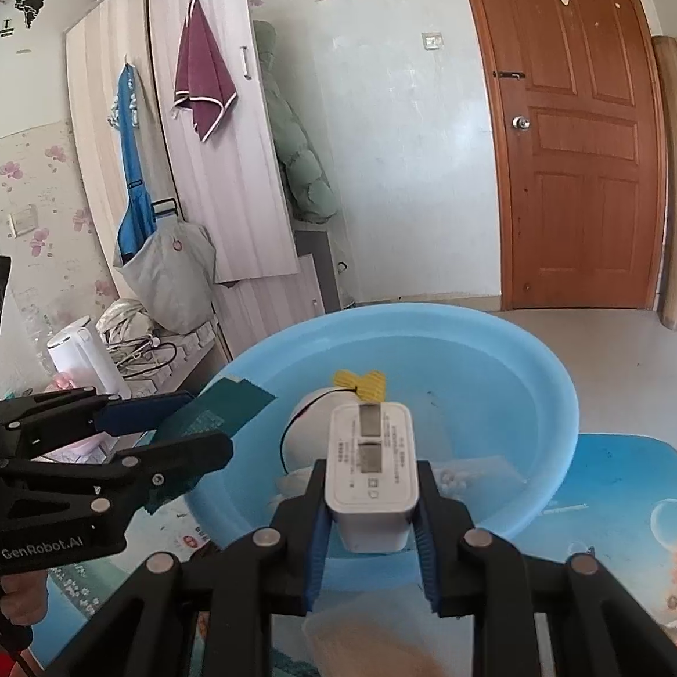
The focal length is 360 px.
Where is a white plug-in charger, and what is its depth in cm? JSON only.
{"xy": [371, 478], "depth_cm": 10.0}
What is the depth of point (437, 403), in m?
0.282
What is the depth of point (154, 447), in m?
0.112
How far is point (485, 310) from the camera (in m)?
1.608
